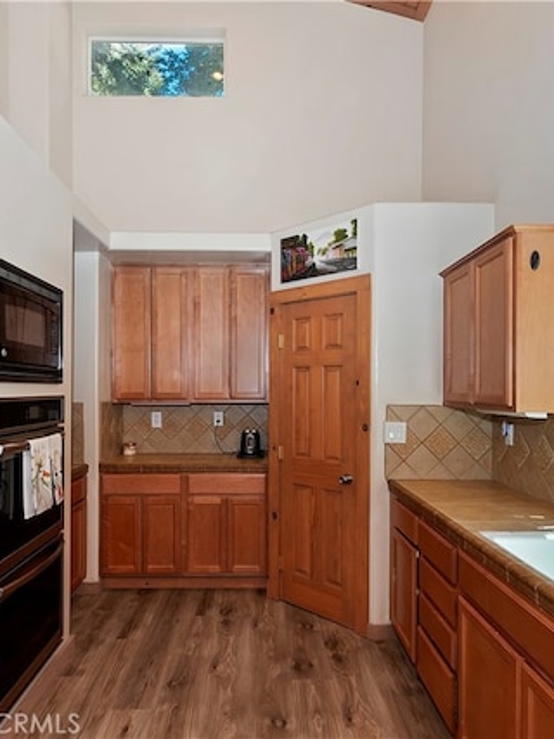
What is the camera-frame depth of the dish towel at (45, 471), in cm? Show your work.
Opposite edges: (42, 436), (43, 513)
Physical size across the line of sight: about 34.0 cm
Size in pixels = sqrt((43 - 42)^2 + (513 - 436)^2) = 77 px
Focal length: about 530 px
Distance from the camera = focal length * physical size / size in pixels = 530 * 34.0 / 77 = 234.0 cm
